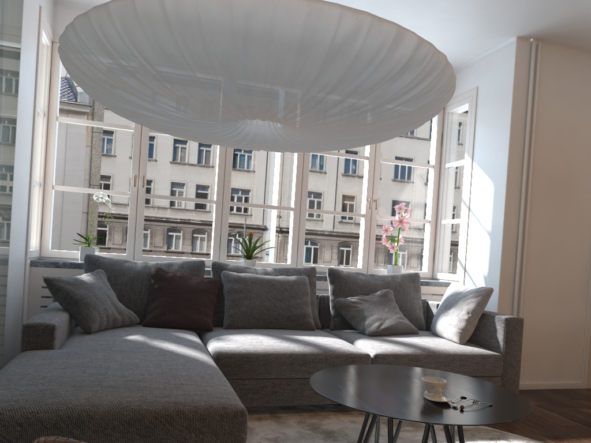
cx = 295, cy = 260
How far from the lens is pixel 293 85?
1524 mm

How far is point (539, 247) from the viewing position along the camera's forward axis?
413cm

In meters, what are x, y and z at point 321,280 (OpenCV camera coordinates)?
(0.21, 0.17, 4.26)

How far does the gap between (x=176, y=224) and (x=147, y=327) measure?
56546 millimetres

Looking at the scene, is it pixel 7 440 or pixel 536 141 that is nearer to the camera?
pixel 7 440

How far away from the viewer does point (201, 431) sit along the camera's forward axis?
1.81m

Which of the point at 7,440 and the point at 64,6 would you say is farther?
the point at 64,6

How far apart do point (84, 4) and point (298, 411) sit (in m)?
3.43

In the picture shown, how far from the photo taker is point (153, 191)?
191 feet

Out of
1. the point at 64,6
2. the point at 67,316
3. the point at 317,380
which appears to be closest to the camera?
the point at 317,380

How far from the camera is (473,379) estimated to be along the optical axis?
7.42 feet

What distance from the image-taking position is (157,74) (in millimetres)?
1540

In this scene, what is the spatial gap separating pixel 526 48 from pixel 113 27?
3.65 metres

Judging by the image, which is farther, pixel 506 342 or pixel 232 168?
pixel 232 168

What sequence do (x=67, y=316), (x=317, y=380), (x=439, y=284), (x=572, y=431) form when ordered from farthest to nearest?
(x=439, y=284) > (x=572, y=431) > (x=67, y=316) > (x=317, y=380)

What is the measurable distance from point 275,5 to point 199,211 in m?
58.1

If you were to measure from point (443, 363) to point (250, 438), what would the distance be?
1.34 m

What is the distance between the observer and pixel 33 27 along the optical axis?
3.29m

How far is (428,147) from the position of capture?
52.7 metres

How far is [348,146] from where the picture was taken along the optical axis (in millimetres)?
2219

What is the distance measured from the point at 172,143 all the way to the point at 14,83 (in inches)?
2276

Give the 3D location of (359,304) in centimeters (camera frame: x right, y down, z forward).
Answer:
(47, 33, 379)

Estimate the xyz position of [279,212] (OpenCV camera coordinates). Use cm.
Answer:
(-178, -512, 5527)
